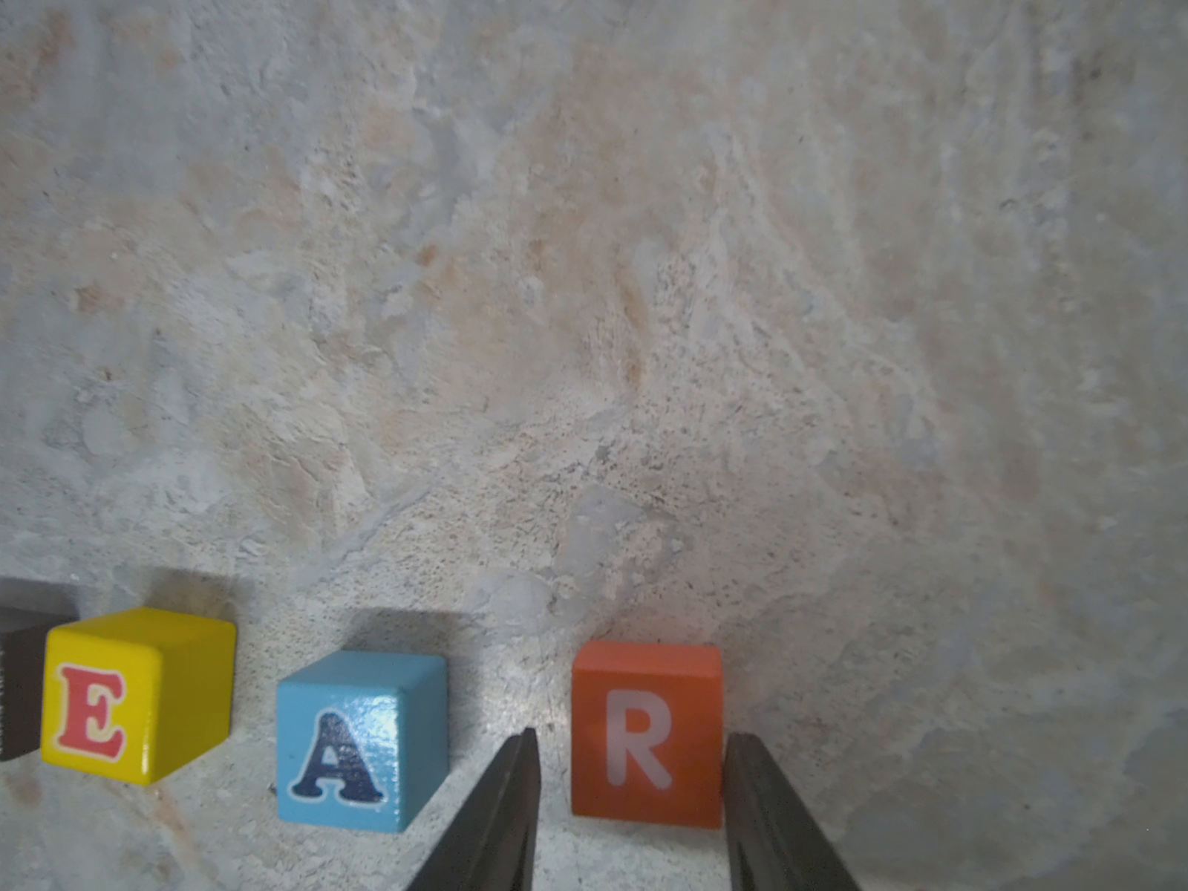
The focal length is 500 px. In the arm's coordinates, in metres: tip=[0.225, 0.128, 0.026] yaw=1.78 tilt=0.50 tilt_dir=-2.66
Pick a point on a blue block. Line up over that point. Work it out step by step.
Blue block: pixel (363, 713)
Going straight down, the gripper lands at: (634, 757)
Error right in the picture ≈ -0.056 m
Error up in the picture ≈ 0.005 m
Picture right, in the arm's axes = (cos(yaw), sin(yaw)) = (cos(1.78), sin(1.78)) = (-0.208, 0.978)
Picture up, in the arm's axes = (-sin(yaw), cos(yaw)) = (-0.978, -0.208)
Move = error right · picture right + error up · picture up = -0.056 · (-0.208, 0.978) + 0.005 · (-0.978, -0.208) = (0.007, -0.056) m
Target = tip + move = (0.225, 0.128) + (0.007, -0.056) = (0.232, 0.072) m
Length of the move = √(0.007² + (-0.056)²) = 0.056 m
Lined up before the move (within 0.02 m)? 0.056 ≥ 0.02, so no
